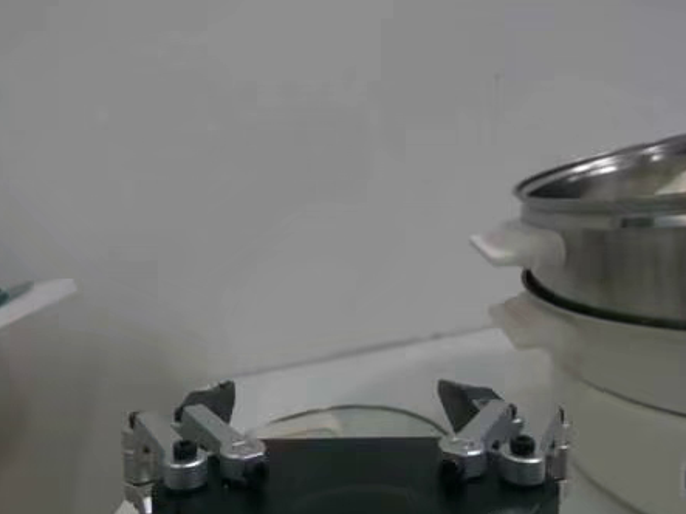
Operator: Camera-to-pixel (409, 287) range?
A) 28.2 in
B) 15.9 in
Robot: A) 28.2 in
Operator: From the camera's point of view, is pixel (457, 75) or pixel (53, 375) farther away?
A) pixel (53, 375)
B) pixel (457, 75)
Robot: A) pixel (53, 375)
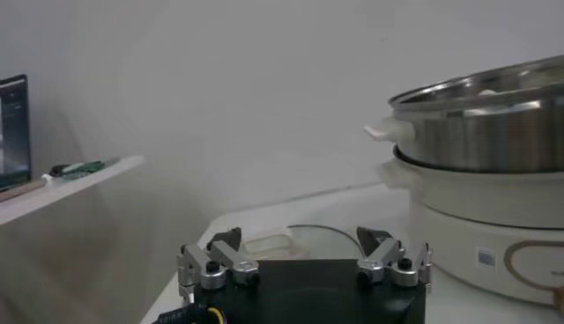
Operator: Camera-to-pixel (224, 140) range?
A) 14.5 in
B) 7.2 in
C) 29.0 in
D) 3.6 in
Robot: C) 29.0 in
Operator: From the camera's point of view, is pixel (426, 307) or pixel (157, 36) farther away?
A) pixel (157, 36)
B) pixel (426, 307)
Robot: A) pixel (157, 36)
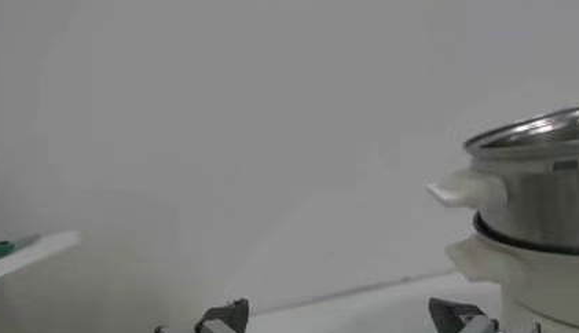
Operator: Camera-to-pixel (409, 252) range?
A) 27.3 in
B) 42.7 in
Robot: A) 27.3 in
